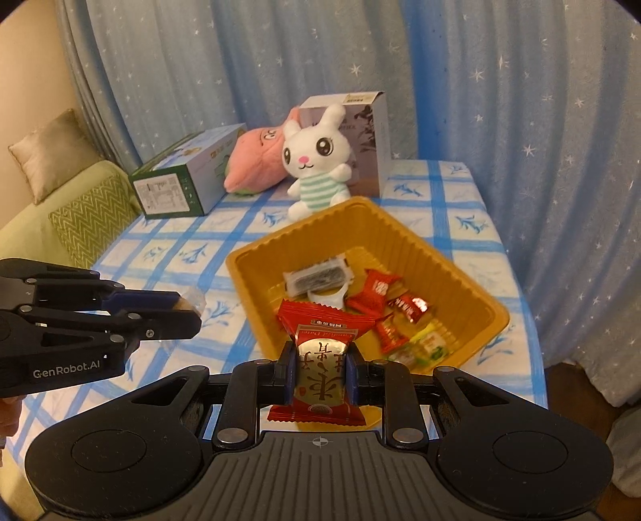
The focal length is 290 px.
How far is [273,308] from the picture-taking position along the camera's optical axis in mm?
386

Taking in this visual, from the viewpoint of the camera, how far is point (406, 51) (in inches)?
19.08

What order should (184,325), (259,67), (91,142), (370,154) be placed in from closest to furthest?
(184,325) → (370,154) → (259,67) → (91,142)

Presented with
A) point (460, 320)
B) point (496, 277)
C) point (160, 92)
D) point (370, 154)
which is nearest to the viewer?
point (460, 320)

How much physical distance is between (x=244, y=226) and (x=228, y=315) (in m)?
0.211

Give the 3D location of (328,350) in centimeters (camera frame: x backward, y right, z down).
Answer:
(-12.4, 0.4, 3.1)

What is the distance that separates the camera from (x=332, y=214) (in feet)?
1.332

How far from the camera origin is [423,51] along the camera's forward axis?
487 mm

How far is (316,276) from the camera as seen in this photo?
1.256 ft

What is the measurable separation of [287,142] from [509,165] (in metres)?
0.485

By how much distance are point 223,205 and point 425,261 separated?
1.531 ft

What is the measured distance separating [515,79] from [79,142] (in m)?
1.781

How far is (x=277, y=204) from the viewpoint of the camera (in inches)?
22.90

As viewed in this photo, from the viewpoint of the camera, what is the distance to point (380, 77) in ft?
1.753

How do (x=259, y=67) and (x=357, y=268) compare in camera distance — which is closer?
(x=357, y=268)

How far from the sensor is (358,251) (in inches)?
17.02

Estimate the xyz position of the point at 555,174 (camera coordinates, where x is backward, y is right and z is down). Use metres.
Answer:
(-0.475, 0.513, -0.224)

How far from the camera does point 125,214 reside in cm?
116.3

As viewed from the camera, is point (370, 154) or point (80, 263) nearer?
point (370, 154)

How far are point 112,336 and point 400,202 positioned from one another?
0.497 meters

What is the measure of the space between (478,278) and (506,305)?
56mm

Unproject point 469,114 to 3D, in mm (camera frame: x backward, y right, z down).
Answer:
(-538, 335, -365)

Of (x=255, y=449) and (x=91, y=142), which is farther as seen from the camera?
(x=91, y=142)
